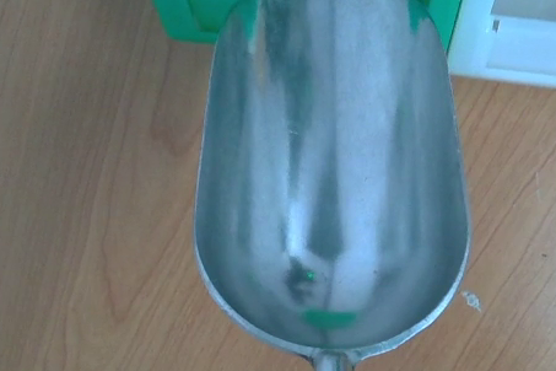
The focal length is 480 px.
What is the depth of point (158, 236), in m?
0.26
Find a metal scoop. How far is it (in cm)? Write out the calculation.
Position in the image: (332, 224)
Endpoints: (198, 261), (465, 261)
Apparent size = 465 - 198 = 267 px
Physical size ≈ 5.5 cm
Depth = focal length · physical size / apparent size = 480 · 5.5 / 267 = 9.9 cm
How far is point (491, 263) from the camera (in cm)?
24.7
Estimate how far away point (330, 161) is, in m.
0.11
